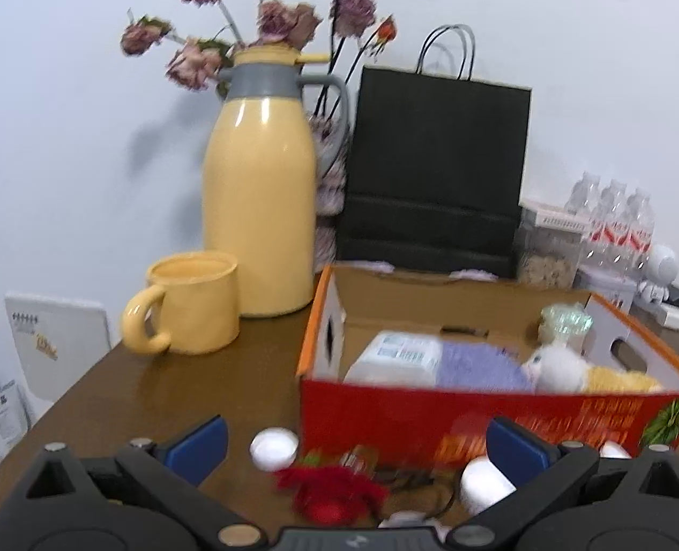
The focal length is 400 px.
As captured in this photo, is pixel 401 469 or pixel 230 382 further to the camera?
pixel 230 382

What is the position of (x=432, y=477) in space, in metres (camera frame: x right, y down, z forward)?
(0.059, 0.129, 0.228)

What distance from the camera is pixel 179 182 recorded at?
0.711 m

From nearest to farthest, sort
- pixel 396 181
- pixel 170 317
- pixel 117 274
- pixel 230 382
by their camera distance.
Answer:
1. pixel 230 382
2. pixel 170 317
3. pixel 396 181
4. pixel 117 274

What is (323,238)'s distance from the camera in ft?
1.993

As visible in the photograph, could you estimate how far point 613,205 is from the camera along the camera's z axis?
1.937ft

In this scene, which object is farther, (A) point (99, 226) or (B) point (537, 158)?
(A) point (99, 226)

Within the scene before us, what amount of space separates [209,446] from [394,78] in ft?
1.794

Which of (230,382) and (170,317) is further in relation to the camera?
(170,317)

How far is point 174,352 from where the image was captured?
0.368 meters

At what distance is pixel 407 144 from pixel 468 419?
1.413 feet

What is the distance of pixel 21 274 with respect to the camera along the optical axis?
2.715 feet

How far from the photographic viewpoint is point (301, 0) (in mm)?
581

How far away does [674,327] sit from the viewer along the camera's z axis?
0.515 m

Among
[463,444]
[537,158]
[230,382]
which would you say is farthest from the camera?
[537,158]

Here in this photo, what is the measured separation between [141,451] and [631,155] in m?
0.832

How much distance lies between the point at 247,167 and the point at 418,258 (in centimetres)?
29.2

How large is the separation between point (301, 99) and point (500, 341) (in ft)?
1.202

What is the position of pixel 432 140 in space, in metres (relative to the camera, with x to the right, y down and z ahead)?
(0.130, -0.198, 0.542)

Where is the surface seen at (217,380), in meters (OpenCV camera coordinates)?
(-0.108, 0.090, 0.329)

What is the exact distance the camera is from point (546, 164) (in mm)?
622

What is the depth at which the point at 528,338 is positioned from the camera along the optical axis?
0.439 metres

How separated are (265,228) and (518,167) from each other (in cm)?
36.5
